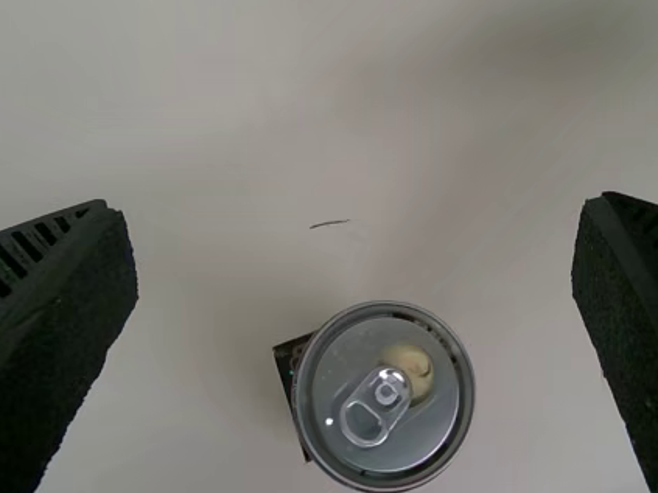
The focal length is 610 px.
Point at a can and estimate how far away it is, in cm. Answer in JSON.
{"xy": [361, 342], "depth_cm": 18.7}
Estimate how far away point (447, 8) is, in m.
0.420
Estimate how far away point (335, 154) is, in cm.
36.9
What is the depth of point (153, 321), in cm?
32.2
